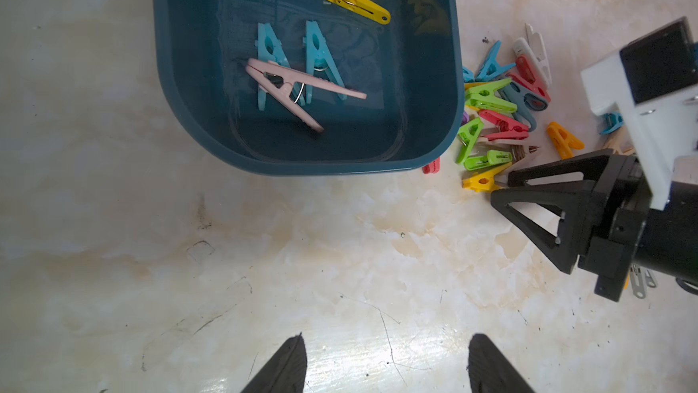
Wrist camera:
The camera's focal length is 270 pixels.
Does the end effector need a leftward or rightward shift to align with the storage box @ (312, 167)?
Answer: left
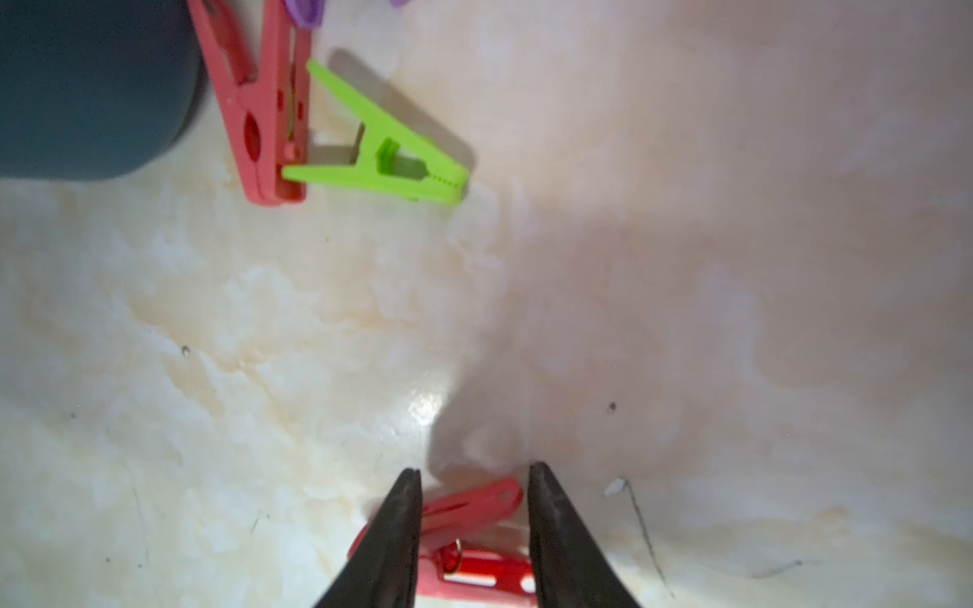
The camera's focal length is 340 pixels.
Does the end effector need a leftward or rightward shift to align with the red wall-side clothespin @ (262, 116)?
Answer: left
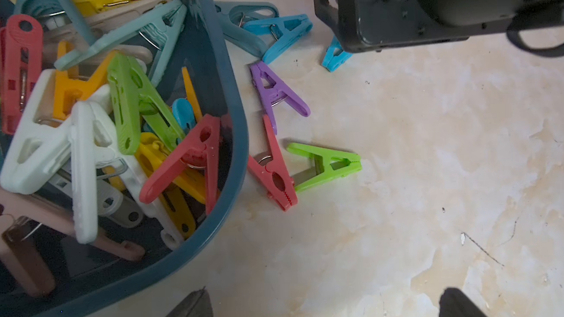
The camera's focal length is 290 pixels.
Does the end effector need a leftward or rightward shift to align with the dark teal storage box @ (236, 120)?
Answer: left
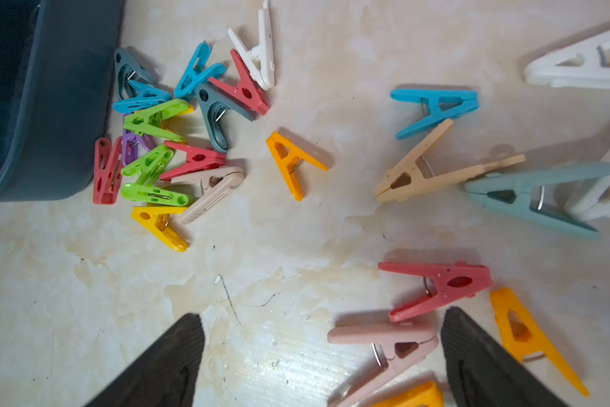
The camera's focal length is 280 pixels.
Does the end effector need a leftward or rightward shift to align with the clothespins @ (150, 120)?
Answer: left
